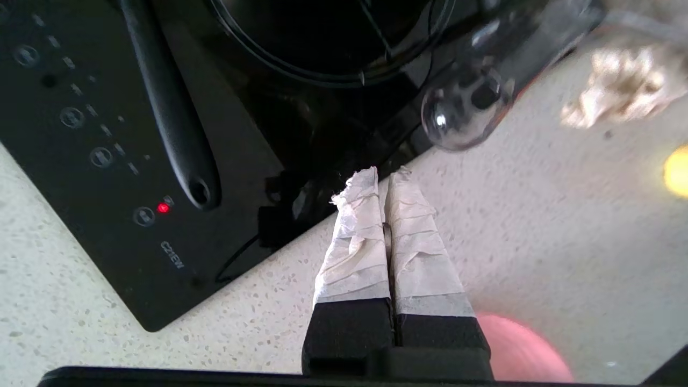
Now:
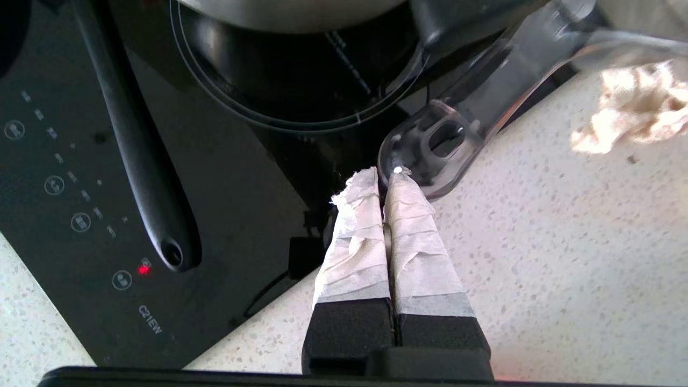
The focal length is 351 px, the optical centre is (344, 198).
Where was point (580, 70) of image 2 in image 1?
[575, 49]
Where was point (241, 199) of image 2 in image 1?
[263, 145]
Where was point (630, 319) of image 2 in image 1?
[591, 270]
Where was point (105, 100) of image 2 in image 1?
[128, 32]
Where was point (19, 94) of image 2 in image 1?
[30, 17]
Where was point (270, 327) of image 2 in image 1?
[285, 266]
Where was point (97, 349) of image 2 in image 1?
[119, 281]
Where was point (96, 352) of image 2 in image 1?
[118, 283]
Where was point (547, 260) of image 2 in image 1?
[531, 218]
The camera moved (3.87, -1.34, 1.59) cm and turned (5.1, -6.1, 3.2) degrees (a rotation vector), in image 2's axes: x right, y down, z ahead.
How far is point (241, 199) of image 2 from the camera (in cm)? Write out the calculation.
In image 1: (263, 145)
Lens distortion: small
Corrected for the turn = (263, 145) rotated by (-5.1, 6.1, -3.2) degrees = (300, 181)
Disparity in x = 300 − 241 = 59 px
Pixels from centre = 300 − 344 = -44 px
Depth = (focal length × move right − pixels from centre × move ahead) / disparity = (351 × 3.87 − (-44) × 1.59) / 59 = (1358.37 − (-69.96)) / 59 = 1428.33 / 59 = 24.2 cm
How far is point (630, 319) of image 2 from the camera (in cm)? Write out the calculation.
In image 1: (591, 270)
Lens distortion: small
Corrected for the turn = (591, 270) rotated by (-5.1, 6.1, -3.2) degrees = (663, 295)
Disparity in x = 663 − 630 = 33 px
Pixels from centre = 663 − 344 = 319 px
Depth = (focal length × move right − pixels from centre × move ahead) / disparity = (351 × 3.87 − 319 × 1.59) / 33 = (1358.37 − 507.21) / 33 = 851.16 / 33 = 25.8 cm
